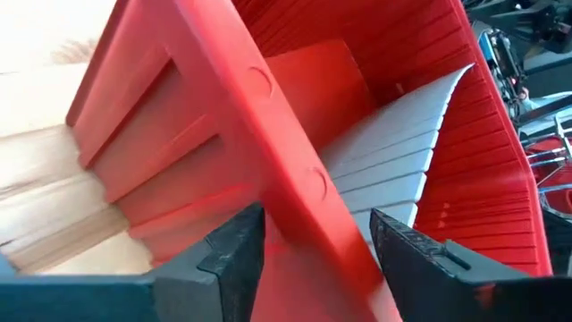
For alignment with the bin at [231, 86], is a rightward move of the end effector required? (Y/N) N
